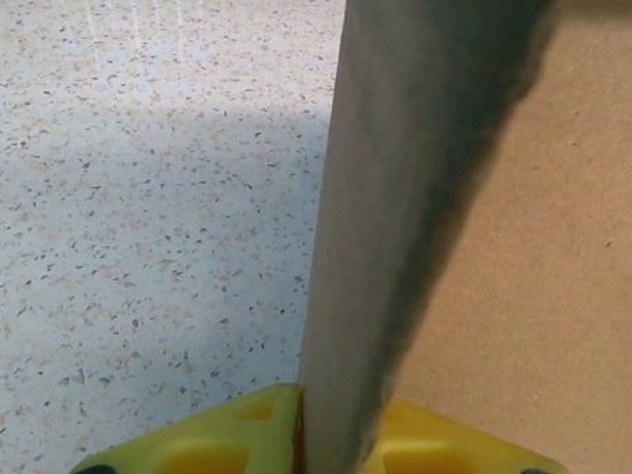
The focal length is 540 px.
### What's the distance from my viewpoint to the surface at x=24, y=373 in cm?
20.4 cm.

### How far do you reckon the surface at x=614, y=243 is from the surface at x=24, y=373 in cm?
20.5 cm.

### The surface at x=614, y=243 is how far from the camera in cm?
13.8 cm.

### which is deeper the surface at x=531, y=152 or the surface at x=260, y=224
The surface at x=260, y=224.

